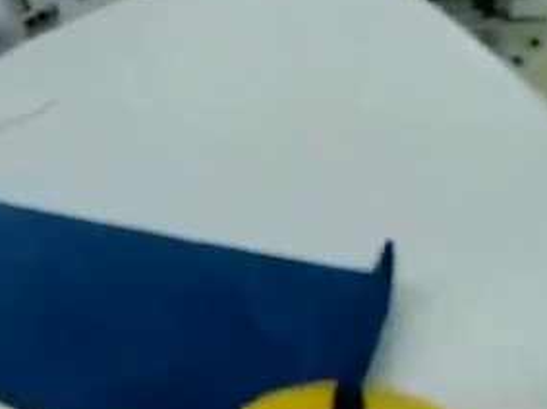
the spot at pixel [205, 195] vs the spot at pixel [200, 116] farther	spot at pixel [200, 116]
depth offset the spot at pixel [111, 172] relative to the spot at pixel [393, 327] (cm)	13
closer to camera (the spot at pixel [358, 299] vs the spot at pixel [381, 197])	spot at pixel [358, 299]
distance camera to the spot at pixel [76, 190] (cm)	27
